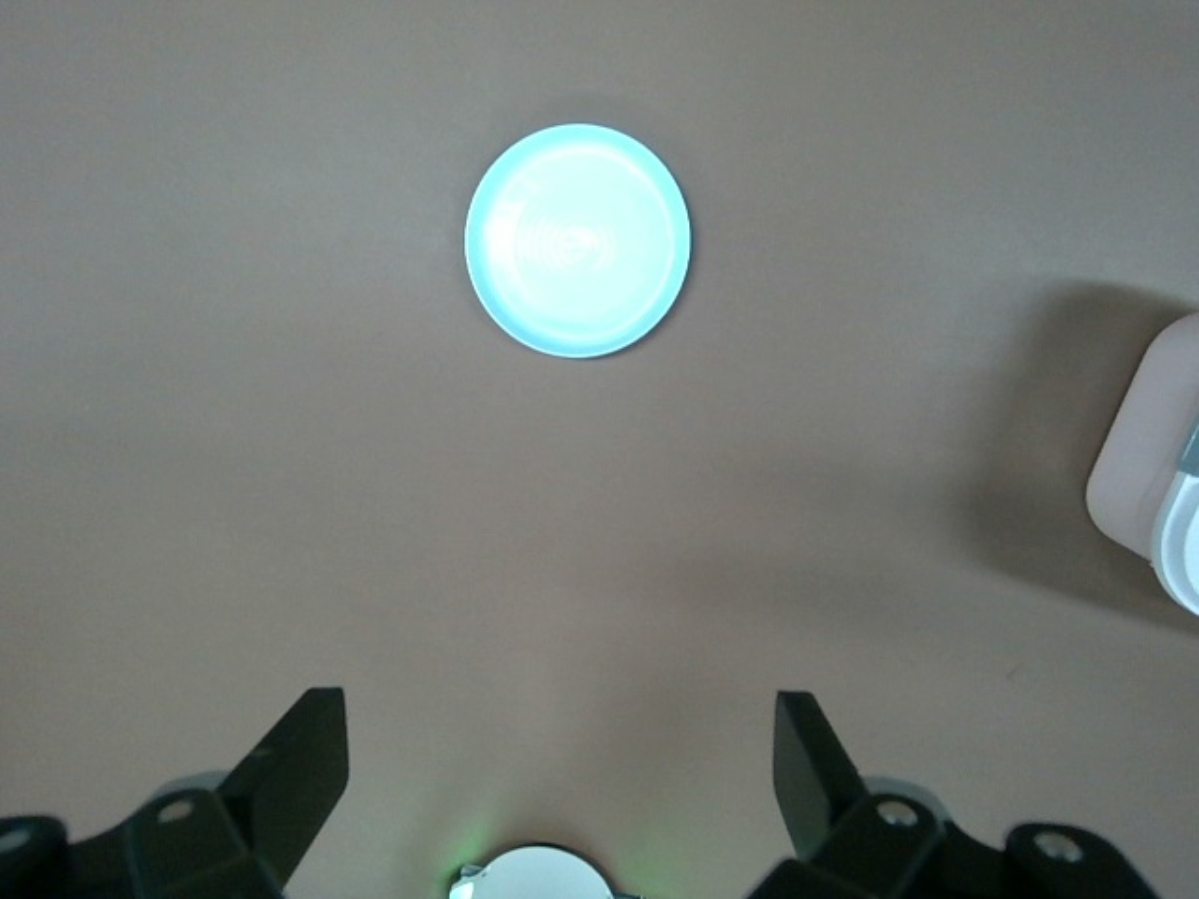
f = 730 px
The width of the light blue plate at (576, 220) is 0.187m.
